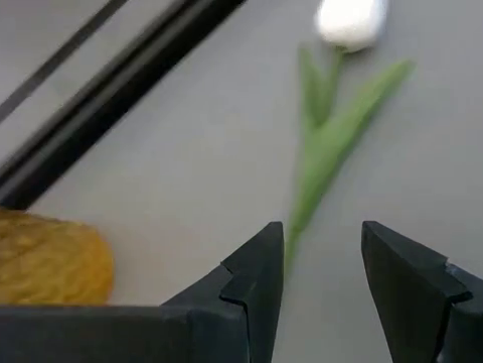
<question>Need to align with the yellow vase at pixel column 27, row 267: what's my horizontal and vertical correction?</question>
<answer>left: 12 cm, down: 3 cm</answer>
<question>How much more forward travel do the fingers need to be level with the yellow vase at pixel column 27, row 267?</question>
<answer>2 cm</answer>
